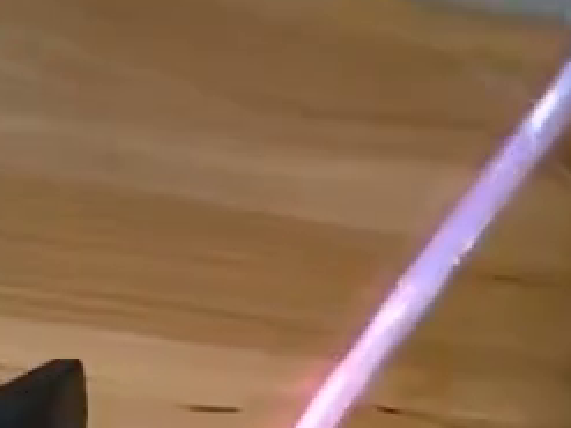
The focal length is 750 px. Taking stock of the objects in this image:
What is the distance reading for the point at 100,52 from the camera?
12.3 cm

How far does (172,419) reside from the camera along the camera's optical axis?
0.17 m

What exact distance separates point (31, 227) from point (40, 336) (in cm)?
2.5

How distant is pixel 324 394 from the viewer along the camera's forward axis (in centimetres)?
16.8

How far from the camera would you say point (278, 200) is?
142 mm

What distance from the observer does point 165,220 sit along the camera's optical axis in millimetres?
140

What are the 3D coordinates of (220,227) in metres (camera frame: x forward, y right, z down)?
(0.143, -0.012, 0.003)

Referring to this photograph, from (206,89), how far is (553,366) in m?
0.11

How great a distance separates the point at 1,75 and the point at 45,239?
0.103 ft

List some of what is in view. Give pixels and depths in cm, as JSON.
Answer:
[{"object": "thin pink translucent stick", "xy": [449, 257], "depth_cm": 15.5}]

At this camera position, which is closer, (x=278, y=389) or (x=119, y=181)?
(x=119, y=181)

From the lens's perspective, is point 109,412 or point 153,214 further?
point 109,412

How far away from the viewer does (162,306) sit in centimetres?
15.0

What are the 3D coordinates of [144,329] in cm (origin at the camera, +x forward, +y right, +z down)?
(15.1, -2.9, 2.4)

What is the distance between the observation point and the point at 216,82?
12.9 centimetres

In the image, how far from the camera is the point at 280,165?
0.14 metres

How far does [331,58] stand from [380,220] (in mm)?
35
